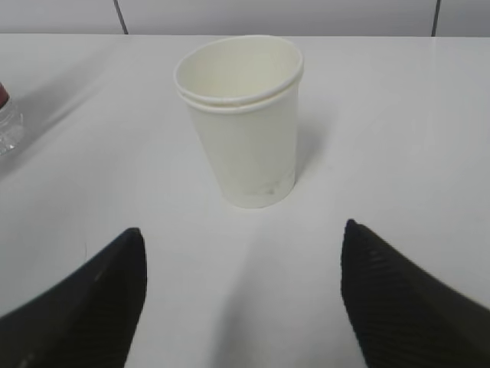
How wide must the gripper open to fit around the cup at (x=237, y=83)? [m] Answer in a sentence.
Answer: The cup at (x=237, y=83) measures 0.058 m across.
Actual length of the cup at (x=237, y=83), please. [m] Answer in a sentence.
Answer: In the real world, the longest dimension of the cup at (x=237, y=83) is about 0.105 m.
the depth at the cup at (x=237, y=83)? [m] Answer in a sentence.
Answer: In camera coordinates, the cup at (x=237, y=83) has a depth of 0.248 m.
